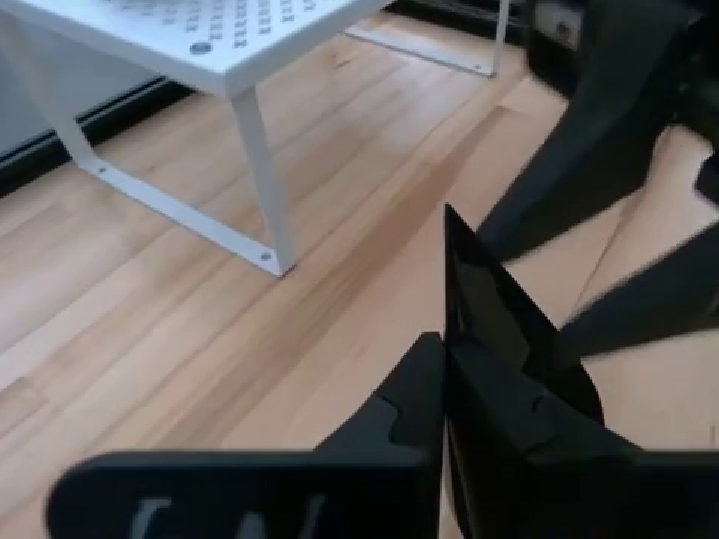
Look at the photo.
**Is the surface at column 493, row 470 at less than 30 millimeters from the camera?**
No

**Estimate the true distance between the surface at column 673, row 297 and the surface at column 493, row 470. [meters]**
Approx. 0.056 meters

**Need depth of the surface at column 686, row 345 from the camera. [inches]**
Approx. 10.1 inches

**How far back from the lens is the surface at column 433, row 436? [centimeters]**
Approx. 6.3 centimeters

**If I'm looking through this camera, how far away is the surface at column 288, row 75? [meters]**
Approx. 0.487 meters

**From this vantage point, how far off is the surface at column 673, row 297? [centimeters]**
Approx. 9.4 centimeters

